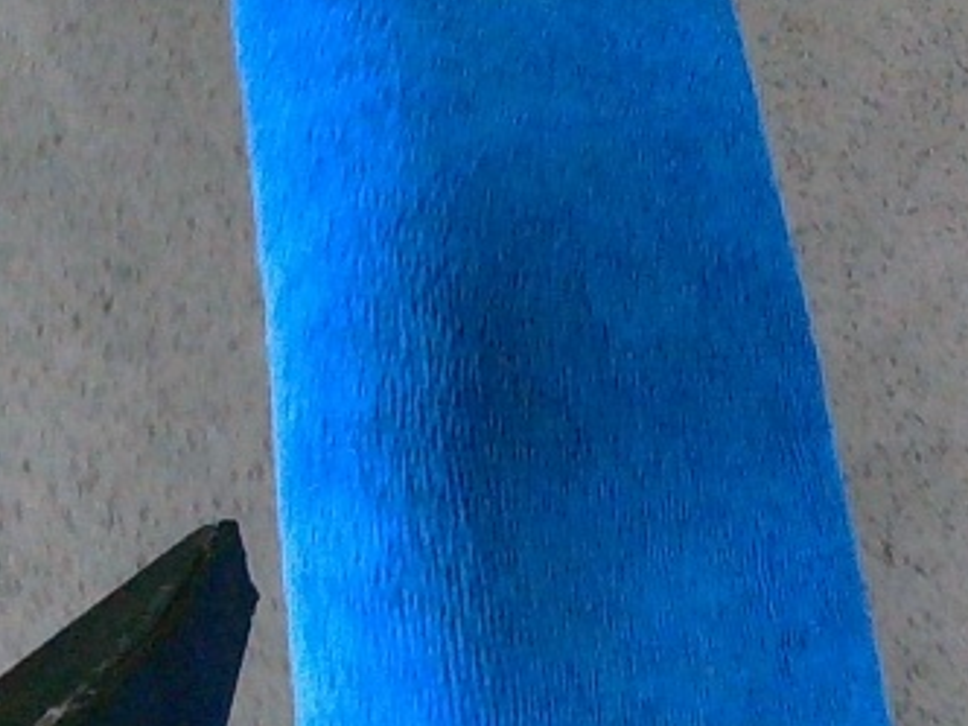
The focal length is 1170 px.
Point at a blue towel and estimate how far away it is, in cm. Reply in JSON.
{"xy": [520, 345], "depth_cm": 19.7}
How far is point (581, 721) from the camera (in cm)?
18.3
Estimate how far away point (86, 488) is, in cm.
32.9
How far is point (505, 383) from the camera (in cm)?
19.3
